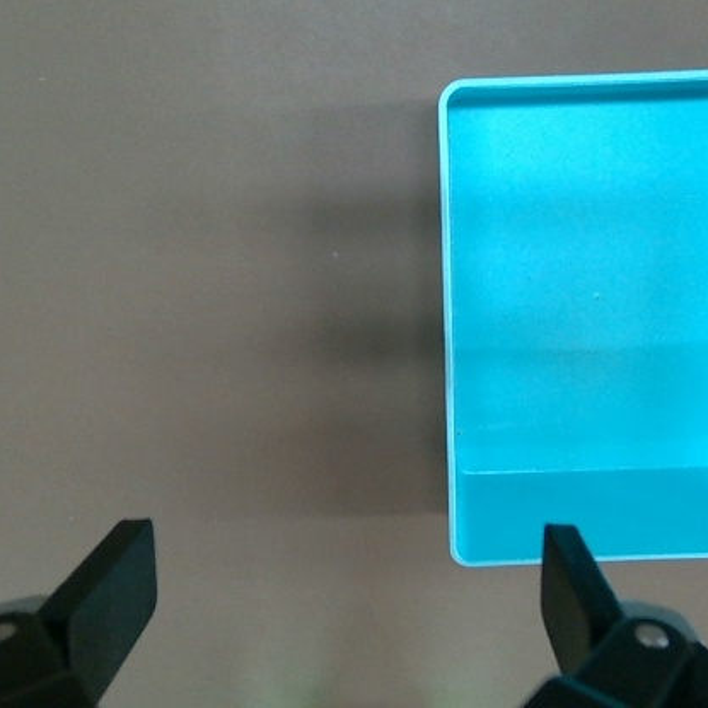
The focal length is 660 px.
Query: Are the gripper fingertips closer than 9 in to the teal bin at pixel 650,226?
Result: No.
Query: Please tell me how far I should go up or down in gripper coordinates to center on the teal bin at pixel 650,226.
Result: Up: 3.0 in.
